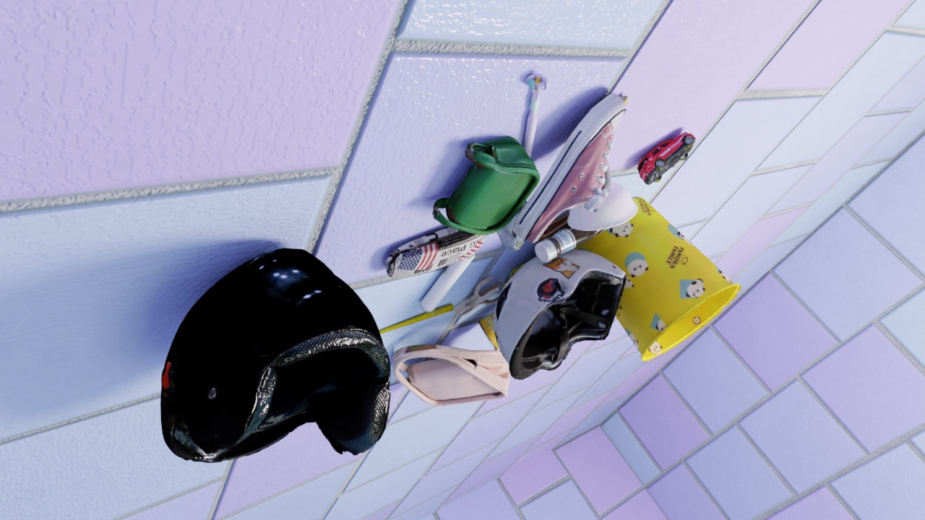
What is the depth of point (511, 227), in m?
1.005
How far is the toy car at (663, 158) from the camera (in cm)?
116.9
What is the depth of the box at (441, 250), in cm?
97.7
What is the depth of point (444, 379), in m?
1.242
